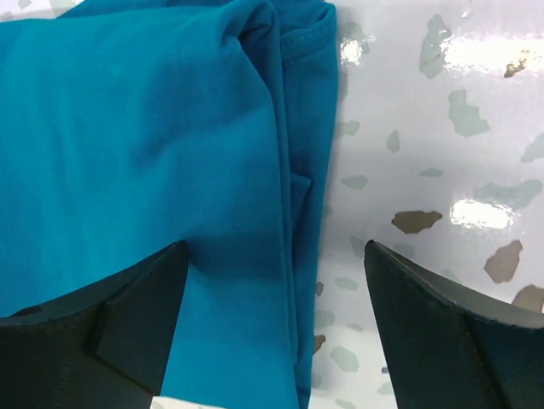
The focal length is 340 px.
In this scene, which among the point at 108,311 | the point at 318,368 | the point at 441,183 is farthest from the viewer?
the point at 318,368

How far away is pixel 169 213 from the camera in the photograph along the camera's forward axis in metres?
0.148

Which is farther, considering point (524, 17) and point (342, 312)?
point (342, 312)

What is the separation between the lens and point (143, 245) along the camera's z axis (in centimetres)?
16.1

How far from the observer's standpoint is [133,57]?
0.129 metres

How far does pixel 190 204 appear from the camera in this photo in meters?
0.143

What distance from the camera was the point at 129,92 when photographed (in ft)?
0.440

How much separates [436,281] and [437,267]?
0.058m

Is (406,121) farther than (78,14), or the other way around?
(78,14)

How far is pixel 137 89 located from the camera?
0.131m

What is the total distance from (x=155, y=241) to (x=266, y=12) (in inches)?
4.19

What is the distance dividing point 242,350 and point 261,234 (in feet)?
0.218

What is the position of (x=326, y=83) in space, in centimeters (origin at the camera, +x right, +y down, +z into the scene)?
(2.1, -4.7, 12.9)

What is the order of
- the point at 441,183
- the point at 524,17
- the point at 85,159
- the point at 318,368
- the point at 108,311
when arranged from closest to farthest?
the point at 108,311 < the point at 524,17 < the point at 441,183 < the point at 85,159 < the point at 318,368

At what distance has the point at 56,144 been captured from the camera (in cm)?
16.4

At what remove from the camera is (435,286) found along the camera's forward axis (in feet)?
0.302

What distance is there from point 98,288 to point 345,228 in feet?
0.337

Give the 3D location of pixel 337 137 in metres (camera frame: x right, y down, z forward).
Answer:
(0.027, -0.028, 0.140)

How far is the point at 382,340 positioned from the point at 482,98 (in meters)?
0.096

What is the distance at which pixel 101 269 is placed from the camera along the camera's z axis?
7.07 inches

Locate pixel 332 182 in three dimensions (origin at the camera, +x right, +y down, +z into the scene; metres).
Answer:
(0.027, -0.010, 0.148)

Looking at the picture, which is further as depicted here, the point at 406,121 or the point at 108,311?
the point at 406,121

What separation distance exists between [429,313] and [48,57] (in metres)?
0.177
